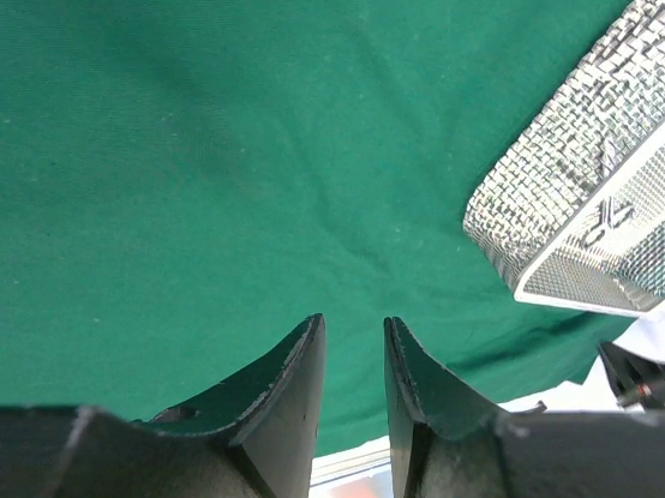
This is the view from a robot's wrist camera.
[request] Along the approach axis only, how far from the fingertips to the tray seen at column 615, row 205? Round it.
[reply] about 25cm
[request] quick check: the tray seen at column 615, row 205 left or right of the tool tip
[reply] right
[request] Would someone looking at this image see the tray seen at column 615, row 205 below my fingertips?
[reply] no
